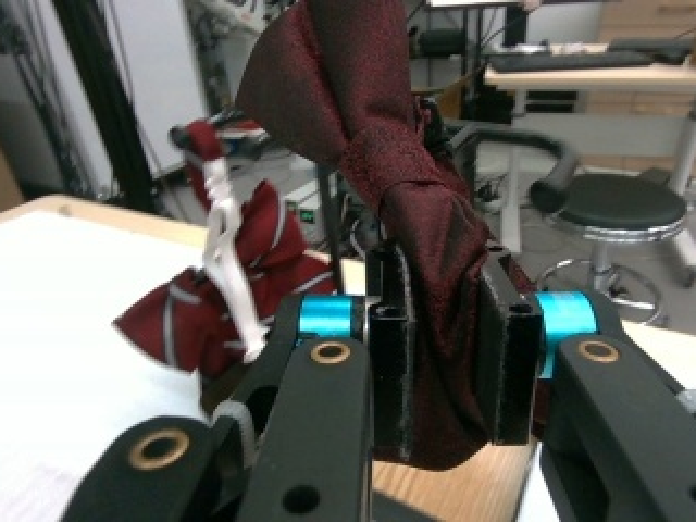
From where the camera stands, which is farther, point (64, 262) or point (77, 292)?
point (64, 262)

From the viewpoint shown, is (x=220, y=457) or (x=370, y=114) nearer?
(x=220, y=457)

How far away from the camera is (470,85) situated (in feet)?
8.787

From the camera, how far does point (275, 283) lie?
33.4 cm

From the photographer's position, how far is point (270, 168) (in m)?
2.634

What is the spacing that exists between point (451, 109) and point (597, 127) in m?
1.080

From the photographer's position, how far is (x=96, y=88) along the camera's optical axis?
4.261 ft

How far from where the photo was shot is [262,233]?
310 mm

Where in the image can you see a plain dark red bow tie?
(381, 164)

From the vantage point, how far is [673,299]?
138.2 centimetres

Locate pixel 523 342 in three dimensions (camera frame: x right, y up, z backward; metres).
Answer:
(0.029, -0.013, -0.076)

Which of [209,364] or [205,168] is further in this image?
[209,364]

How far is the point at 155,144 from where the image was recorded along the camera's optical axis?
90.00 inches

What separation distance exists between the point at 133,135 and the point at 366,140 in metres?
1.459

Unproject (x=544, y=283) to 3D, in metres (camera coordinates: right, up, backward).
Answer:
(0.599, -0.069, -1.393)

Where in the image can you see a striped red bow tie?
(181, 322)

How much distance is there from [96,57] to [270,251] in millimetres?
1226

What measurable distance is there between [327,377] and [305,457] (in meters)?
0.014

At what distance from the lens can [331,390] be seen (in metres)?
0.062
